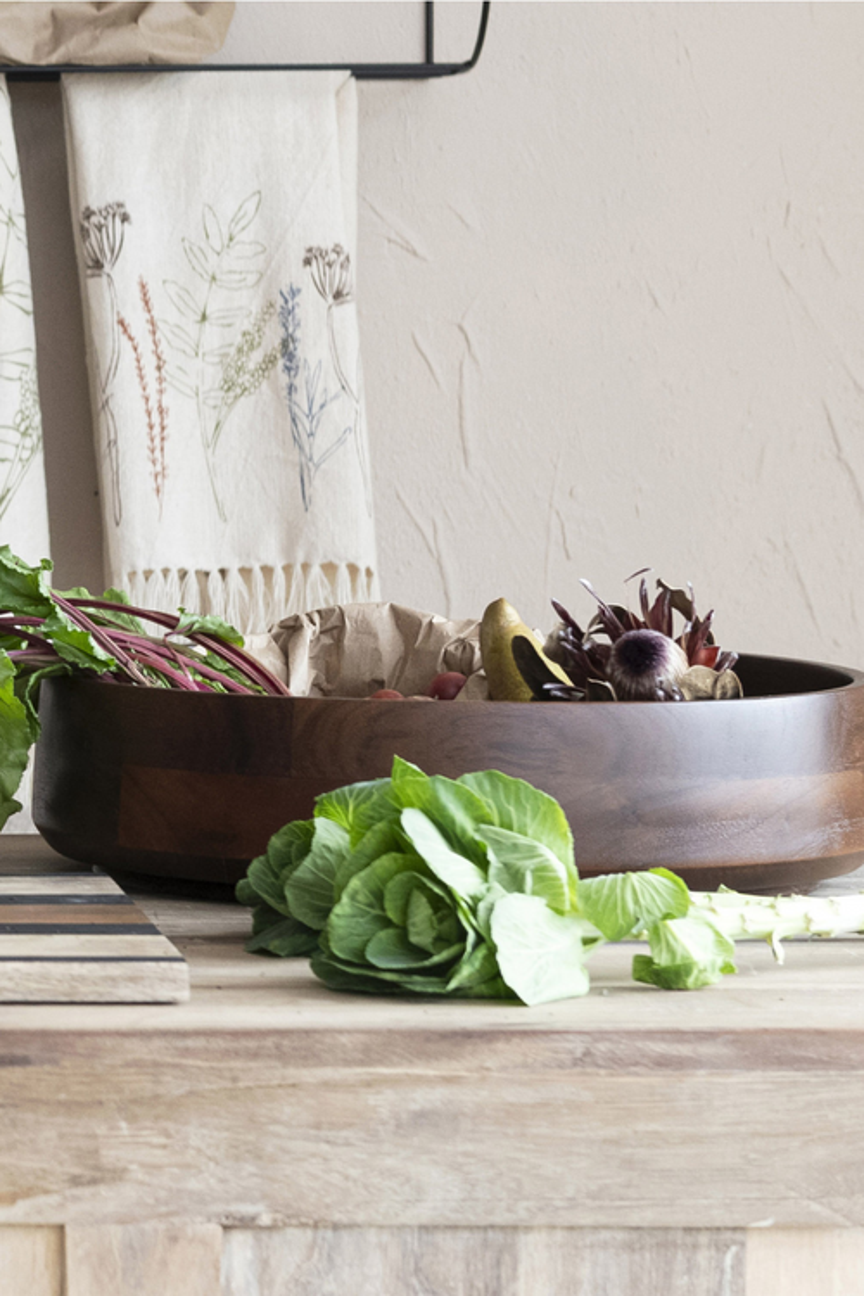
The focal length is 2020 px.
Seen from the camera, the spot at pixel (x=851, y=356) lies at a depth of 1.43m.
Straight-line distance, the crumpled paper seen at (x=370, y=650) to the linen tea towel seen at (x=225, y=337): 0.43m.
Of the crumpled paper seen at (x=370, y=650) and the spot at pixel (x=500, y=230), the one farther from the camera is the spot at pixel (x=500, y=230).
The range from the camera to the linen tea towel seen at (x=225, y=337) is 1.31m.
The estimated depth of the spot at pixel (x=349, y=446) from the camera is 1.32m.
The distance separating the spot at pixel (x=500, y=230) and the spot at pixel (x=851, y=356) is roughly 0.26m.
